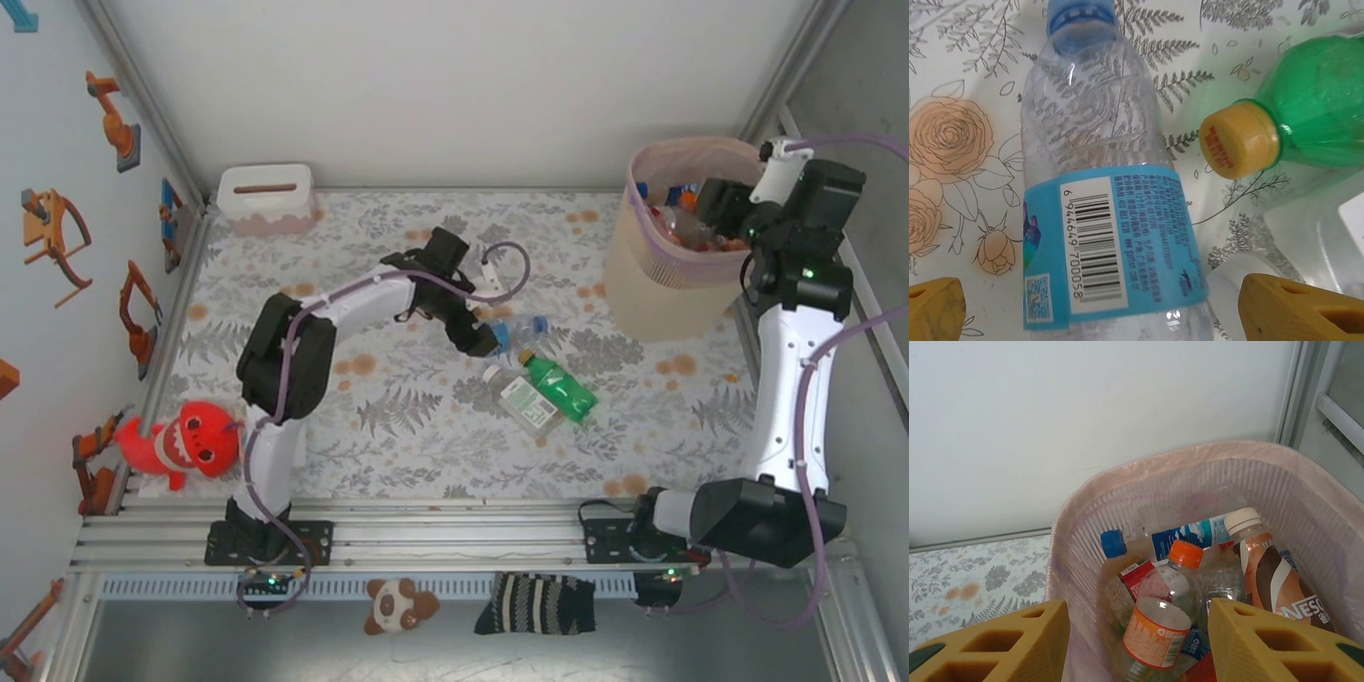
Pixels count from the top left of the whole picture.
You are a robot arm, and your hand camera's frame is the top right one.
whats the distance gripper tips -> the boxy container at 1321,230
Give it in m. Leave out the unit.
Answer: 0.10
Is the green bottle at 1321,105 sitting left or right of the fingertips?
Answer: right
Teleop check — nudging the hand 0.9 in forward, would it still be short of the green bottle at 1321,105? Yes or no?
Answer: Yes
